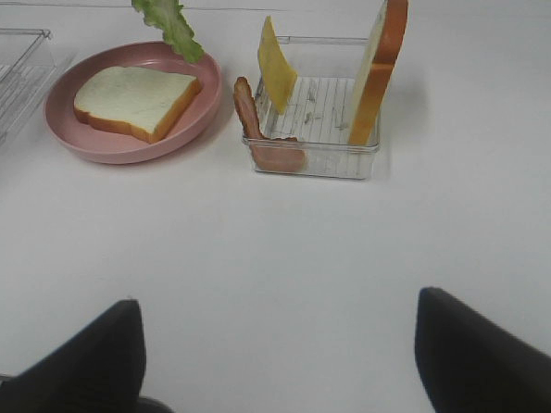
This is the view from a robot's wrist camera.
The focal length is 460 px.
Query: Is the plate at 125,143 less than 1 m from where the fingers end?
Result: yes
